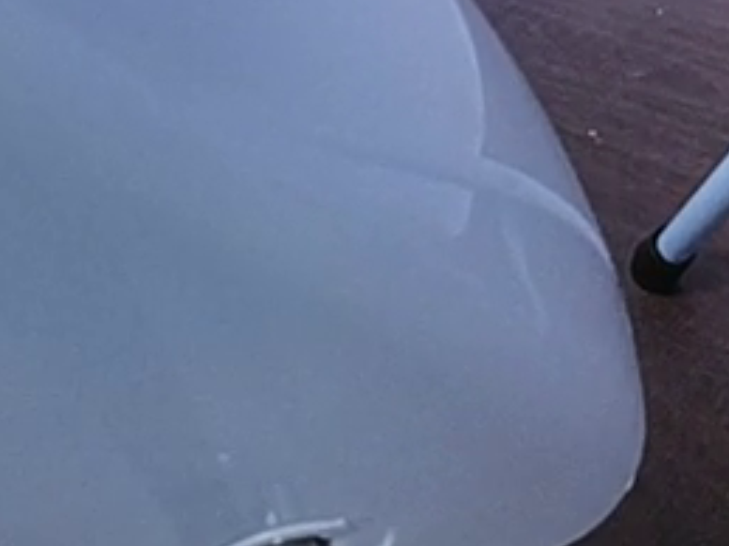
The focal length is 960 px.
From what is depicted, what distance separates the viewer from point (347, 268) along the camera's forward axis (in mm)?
75

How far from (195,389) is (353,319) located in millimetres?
14

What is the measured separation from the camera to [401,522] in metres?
0.097

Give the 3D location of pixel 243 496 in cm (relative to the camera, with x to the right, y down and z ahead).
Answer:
(-1.1, 2.1, 8.8)

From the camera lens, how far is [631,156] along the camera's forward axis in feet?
1.329

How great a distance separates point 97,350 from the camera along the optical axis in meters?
0.070

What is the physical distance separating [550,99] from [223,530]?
0.395 metres

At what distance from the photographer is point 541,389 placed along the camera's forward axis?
91 millimetres

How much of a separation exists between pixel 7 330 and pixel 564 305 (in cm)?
5.2

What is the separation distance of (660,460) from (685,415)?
0.74 inches

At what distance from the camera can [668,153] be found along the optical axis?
0.399 metres

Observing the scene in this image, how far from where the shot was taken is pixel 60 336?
0.068m

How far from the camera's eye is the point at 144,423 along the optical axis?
0.078m

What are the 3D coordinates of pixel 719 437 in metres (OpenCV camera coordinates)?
(0.112, 0.055, 0.289)

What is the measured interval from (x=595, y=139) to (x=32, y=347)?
15.15 inches

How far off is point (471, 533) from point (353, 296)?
3.9cm

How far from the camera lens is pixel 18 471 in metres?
0.077

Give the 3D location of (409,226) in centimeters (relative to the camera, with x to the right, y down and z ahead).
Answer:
(0.4, -0.4, 7.9)
